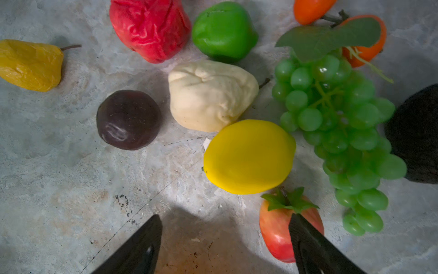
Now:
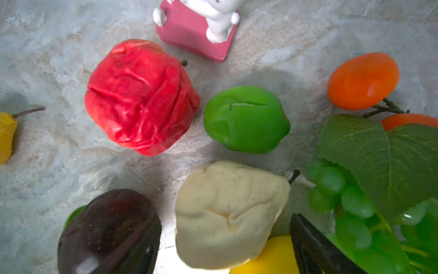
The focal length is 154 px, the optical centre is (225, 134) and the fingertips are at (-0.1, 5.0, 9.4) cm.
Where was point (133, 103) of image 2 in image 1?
[139, 6]
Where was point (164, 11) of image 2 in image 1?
out of view
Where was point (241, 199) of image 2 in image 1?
[212, 71]
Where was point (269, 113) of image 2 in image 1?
[236, 16]
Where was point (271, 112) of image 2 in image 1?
[238, 15]
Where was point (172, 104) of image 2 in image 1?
[166, 12]
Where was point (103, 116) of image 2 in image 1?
[121, 16]
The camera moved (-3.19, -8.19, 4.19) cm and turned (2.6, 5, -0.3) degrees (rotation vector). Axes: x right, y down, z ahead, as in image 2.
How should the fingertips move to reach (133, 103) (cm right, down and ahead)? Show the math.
Match in image 1: (139, 6)
Lens distortion: small, but non-square pixels can throw off triangulation
Estimated depth ≈ 9.0 cm
Right of the camera = (x - centre x) * depth / focal length = (133 - 225) * 9.0 / 154 = -5.4 cm
Down from the camera = (y - centre y) * depth / focal length = (103 - 134) * 9.0 / 154 = -1.8 cm
Offset = (right, down, depth) - fingertips = (-5.4, -1.8, 9.0) - (-0.1, 5.0, 9.4) = (-5.3, -6.8, -0.4) cm
Between the fingers? no
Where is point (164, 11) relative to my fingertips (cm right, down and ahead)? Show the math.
Match in image 1: out of view, so can't triangulate
Estimated depth ≈ 14.5 cm
Right of the camera ≈ -5.8 cm
Down from the camera ≈ -10.9 cm
Offset = (right, down, depth) - fingertips = (-5.8, -10.9, 14.5) - (-0.1, 5.0, 9.4) = (-5.7, -15.9, 5.1) cm
Between the fingers? no
